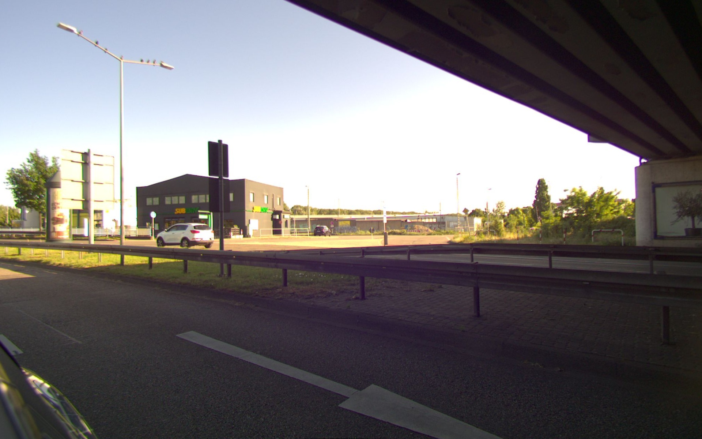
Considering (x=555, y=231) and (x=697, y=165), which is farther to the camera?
(x=555, y=231)

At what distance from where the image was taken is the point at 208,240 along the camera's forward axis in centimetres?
2171

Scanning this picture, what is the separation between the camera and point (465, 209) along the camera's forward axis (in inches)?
1138

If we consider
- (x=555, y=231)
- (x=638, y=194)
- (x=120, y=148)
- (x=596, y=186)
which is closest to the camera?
(x=120, y=148)

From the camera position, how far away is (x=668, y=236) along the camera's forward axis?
1898 centimetres

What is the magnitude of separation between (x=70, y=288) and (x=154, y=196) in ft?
153

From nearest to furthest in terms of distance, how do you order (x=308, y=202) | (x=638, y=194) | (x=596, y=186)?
(x=638, y=194)
(x=596, y=186)
(x=308, y=202)

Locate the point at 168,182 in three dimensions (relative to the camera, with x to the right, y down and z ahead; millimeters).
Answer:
(-24359, -4795, 50159)

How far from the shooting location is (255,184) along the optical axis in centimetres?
4885

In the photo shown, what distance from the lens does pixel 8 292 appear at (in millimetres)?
8696

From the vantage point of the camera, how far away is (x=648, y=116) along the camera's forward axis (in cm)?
1499

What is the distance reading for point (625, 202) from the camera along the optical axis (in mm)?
48494

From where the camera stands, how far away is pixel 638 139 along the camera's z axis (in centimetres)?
1781

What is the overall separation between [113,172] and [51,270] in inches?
356

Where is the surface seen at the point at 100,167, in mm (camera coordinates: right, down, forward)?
(-13666, -2760, 20330)

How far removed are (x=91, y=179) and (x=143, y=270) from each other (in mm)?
12334

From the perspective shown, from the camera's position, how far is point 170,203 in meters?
50.3

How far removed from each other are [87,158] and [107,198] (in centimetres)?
232

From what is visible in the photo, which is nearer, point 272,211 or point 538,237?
point 538,237

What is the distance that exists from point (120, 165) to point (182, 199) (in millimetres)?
33578

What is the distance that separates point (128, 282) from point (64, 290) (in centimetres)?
136

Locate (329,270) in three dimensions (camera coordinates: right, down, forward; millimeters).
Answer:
(-280, 872, 6314)

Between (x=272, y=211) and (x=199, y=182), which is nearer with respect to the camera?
(x=199, y=182)
